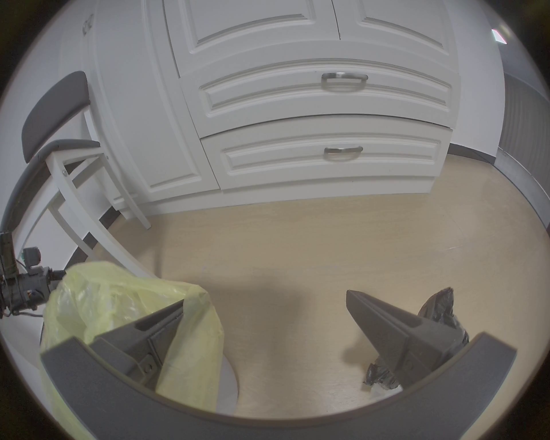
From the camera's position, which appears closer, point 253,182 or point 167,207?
point 253,182

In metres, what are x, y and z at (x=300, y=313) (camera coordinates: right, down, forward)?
(0.048, 0.176, 0.254)

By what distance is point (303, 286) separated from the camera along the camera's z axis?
0.29 m

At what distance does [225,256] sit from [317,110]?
1.444 ft

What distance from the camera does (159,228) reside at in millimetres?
545

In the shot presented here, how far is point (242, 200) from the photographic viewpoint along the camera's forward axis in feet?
1.73

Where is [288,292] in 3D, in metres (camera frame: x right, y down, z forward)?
(0.027, 0.148, 0.289)

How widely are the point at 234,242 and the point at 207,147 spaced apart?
29.2 cm

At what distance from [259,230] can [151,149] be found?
46.8cm

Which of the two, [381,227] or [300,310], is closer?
[300,310]

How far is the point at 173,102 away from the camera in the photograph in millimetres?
290

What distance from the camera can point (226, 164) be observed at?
0.43 meters

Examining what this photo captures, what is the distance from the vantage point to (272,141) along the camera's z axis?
371 millimetres

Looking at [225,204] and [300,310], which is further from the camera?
[225,204]

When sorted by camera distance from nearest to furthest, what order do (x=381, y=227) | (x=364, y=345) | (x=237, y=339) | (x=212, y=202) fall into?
(x=364, y=345) → (x=237, y=339) → (x=381, y=227) → (x=212, y=202)

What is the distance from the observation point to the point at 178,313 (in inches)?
2.32

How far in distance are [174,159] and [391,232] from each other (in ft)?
2.28

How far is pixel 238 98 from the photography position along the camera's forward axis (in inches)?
11.53

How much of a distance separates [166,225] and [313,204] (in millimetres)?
602

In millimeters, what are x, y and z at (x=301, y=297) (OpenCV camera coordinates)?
(53, 154, 277)

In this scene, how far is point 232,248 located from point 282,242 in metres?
0.14

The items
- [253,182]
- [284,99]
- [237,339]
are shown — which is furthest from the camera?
[253,182]

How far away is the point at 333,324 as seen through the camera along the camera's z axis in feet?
0.74
